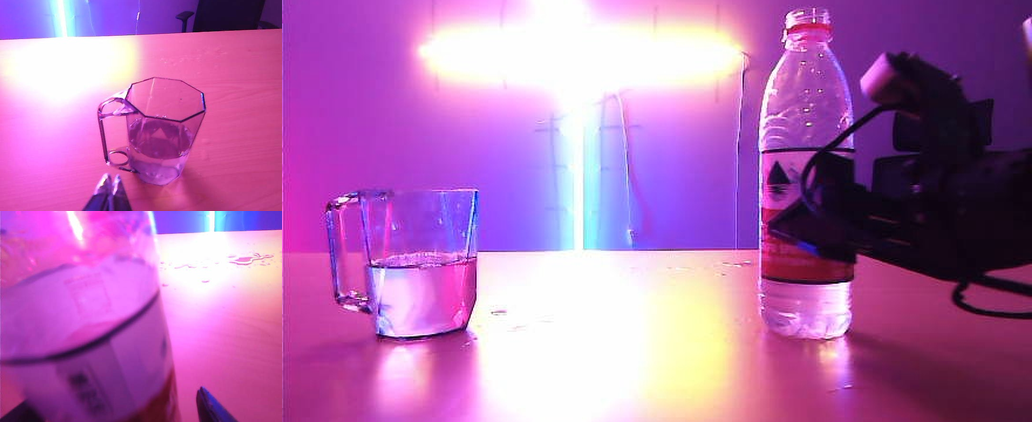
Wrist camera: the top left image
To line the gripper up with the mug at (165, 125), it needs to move 3.6 cm to the right.
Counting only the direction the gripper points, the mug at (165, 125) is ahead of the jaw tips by 8.7 cm.
